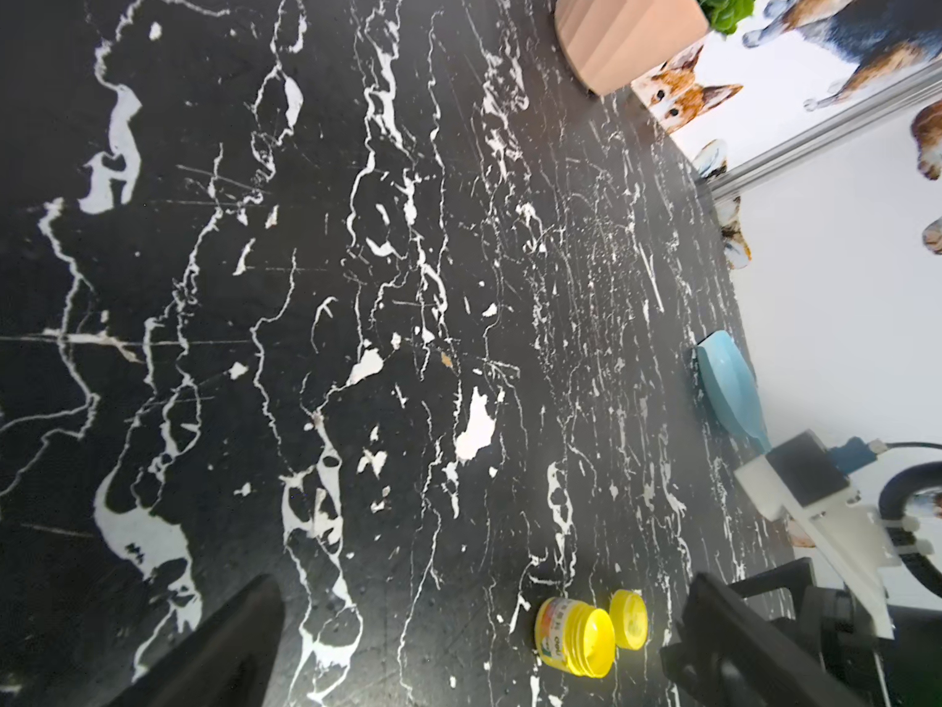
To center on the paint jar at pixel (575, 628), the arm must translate right.
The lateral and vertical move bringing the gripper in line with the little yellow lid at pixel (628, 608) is 10 centimeters to the right and 18 centimeters down.
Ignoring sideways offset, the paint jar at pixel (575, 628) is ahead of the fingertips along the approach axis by 7 centimeters.
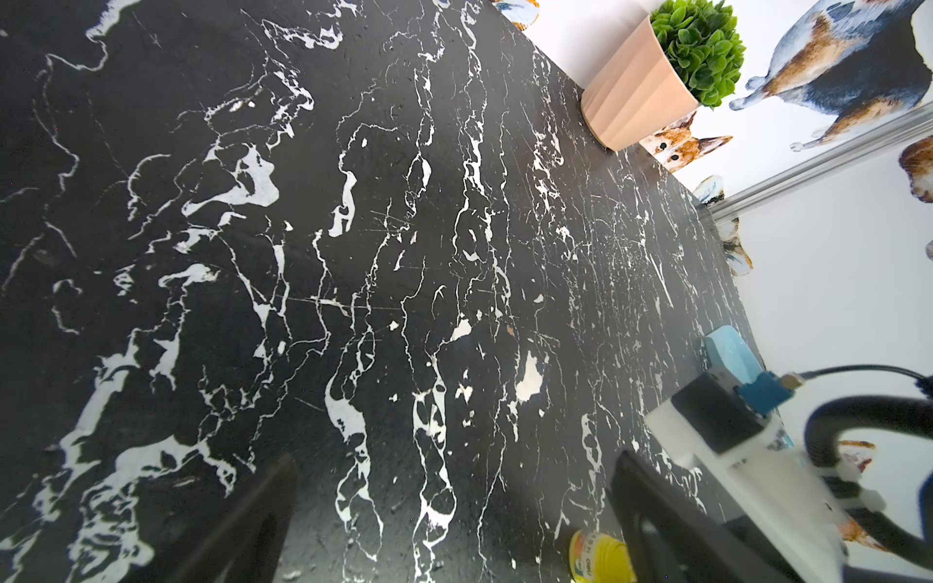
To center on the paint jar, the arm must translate right.
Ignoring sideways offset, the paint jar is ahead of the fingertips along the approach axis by 5 centimeters.
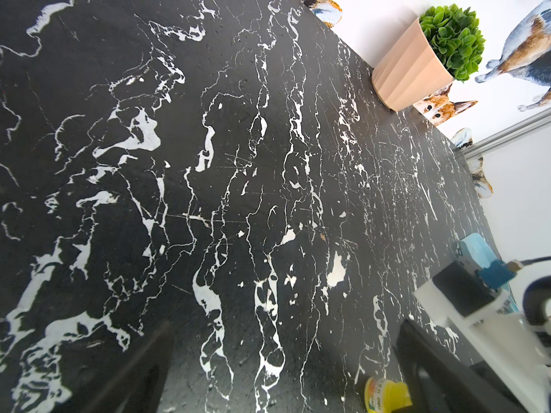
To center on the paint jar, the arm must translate right.
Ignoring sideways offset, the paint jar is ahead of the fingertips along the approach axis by 6 centimeters.
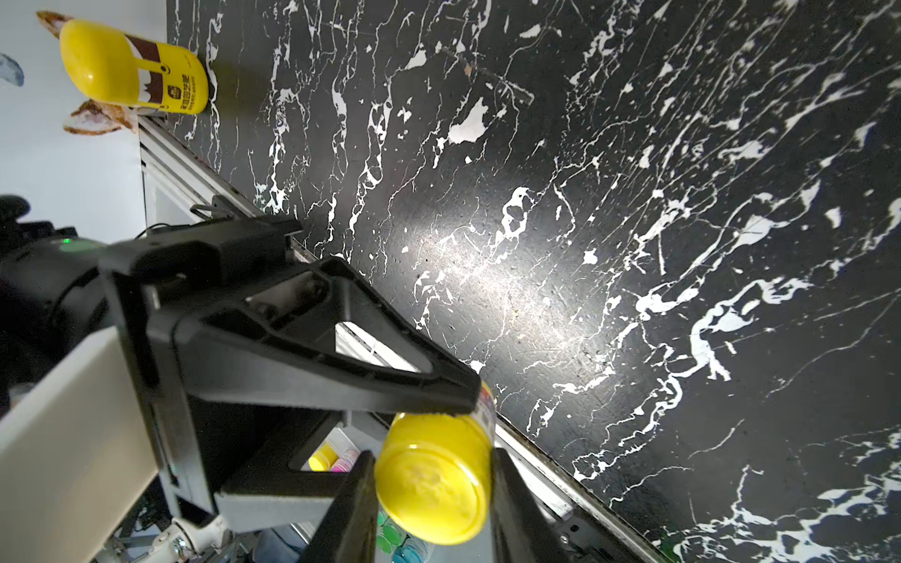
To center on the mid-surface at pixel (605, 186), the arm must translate right.
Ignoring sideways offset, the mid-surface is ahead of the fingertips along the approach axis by 19 centimeters.
